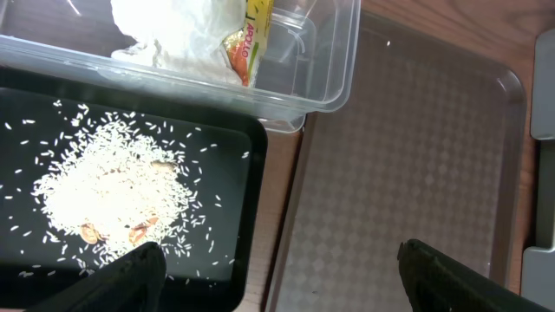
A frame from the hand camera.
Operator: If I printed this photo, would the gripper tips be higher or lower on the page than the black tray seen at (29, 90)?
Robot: The gripper tips are lower in the photo.
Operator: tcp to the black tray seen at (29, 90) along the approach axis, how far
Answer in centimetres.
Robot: Approx. 19.3 cm.
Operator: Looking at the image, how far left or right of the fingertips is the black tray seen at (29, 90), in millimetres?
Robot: 236 mm to the left to line up with the black tray seen at (29, 90).
